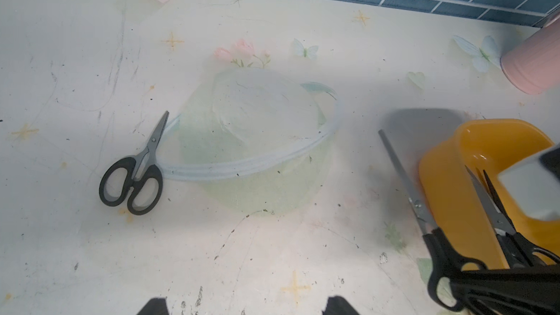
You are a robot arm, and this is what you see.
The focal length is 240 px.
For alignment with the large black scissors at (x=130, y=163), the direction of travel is left.
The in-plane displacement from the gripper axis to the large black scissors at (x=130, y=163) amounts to 0.122 m to the left and 0.028 m down.
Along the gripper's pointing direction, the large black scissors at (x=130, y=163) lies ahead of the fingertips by 0.165 m.
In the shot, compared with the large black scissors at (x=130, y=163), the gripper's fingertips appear lower.
